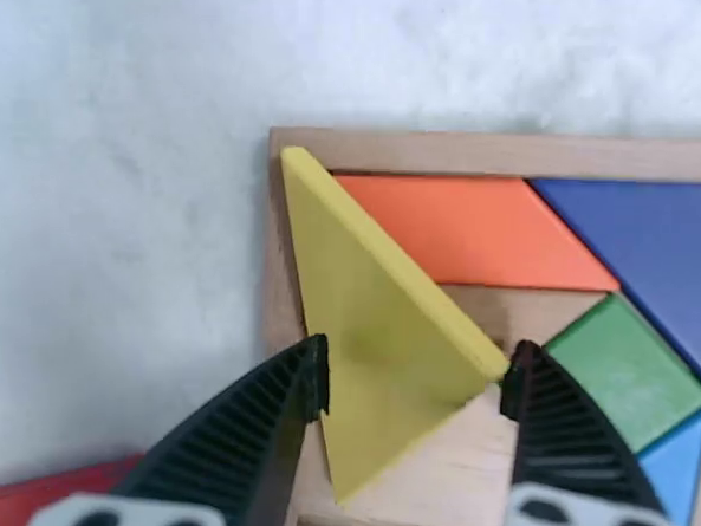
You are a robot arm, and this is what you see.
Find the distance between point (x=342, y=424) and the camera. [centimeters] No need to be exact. 16 centimeters
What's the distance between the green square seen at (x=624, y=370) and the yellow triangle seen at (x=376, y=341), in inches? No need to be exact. 3 inches
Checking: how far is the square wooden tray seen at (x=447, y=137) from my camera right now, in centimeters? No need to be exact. 14 centimeters
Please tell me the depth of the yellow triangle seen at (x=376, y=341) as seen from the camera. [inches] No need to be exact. 6 inches
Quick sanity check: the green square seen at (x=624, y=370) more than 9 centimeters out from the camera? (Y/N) Y
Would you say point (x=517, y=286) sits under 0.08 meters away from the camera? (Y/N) N
